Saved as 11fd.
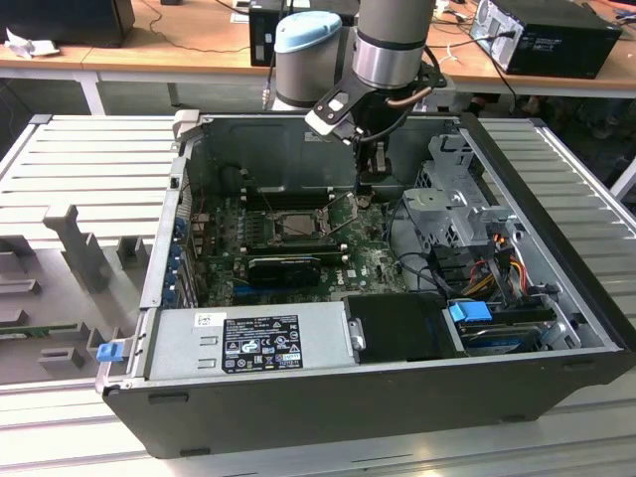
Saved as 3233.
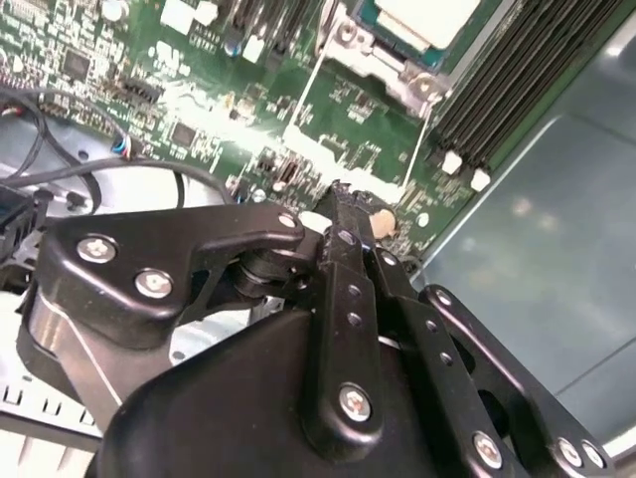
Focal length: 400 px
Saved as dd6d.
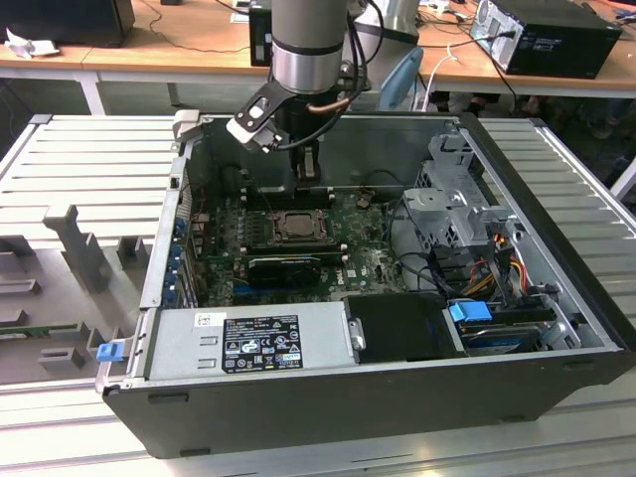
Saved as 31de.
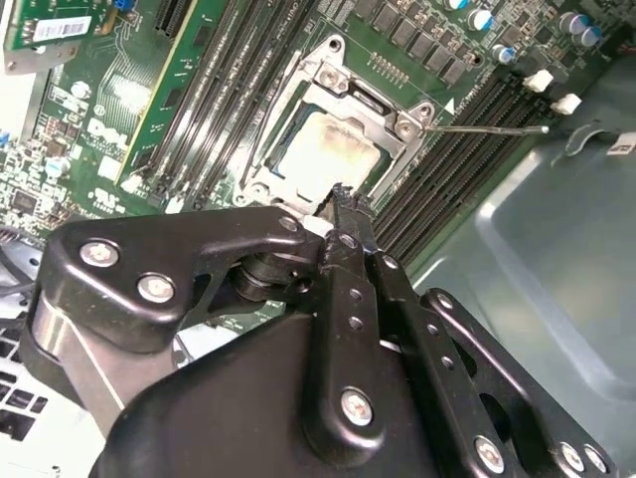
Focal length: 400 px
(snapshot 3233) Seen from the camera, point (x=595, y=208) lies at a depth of 16.3 centimetres.
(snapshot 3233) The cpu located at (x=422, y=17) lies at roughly 17.8 centimetres from the camera.
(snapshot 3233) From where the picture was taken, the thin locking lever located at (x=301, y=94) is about 20.2 centimetres away.
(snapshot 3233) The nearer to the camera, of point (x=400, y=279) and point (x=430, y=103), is point (x=400, y=279).
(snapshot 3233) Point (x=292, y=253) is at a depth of 11.6 centimetres.
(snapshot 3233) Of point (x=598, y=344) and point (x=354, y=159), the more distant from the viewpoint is point (x=354, y=159).
